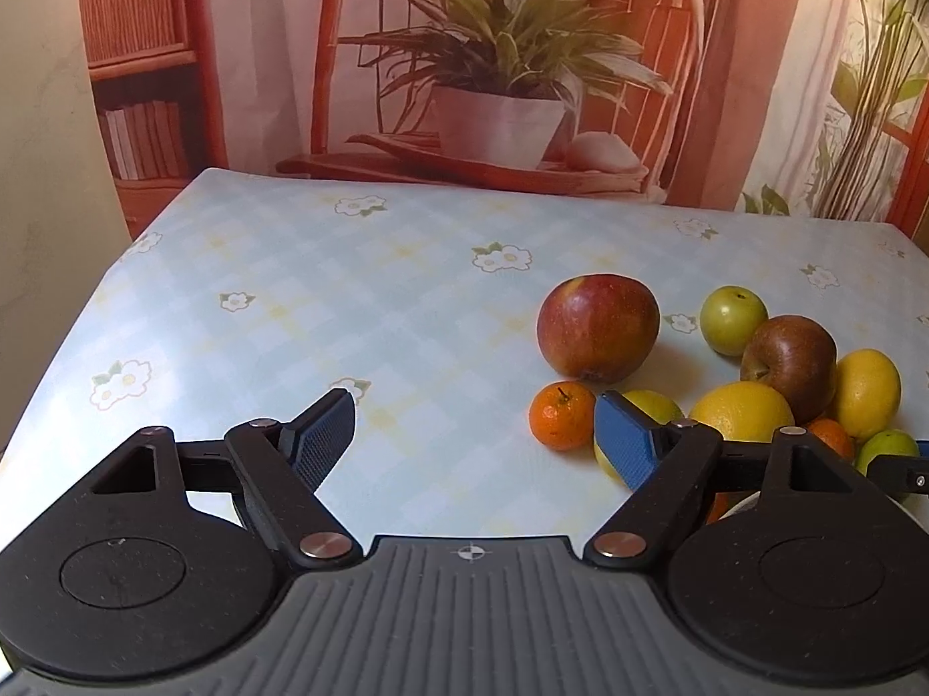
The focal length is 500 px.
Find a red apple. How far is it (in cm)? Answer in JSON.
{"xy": [599, 323], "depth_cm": 25.3}
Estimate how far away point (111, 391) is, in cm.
24.0
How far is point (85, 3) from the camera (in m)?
0.394
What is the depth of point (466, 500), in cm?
21.9
